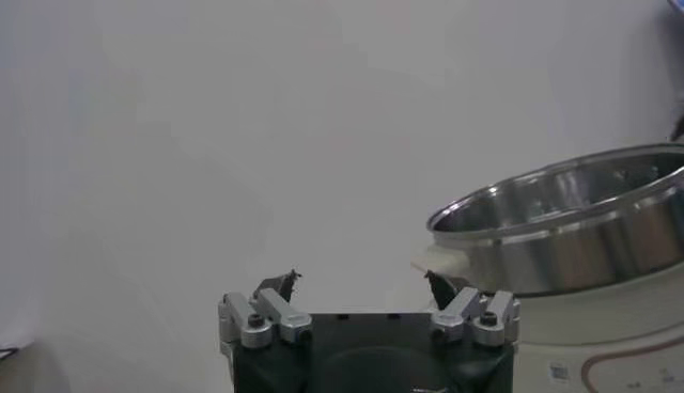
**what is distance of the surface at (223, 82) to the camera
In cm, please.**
61

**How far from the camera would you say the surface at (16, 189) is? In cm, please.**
55

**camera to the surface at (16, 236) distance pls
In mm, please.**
551

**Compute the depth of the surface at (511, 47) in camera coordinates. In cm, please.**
79

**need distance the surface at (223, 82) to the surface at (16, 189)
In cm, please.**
36

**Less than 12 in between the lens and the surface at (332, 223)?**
no

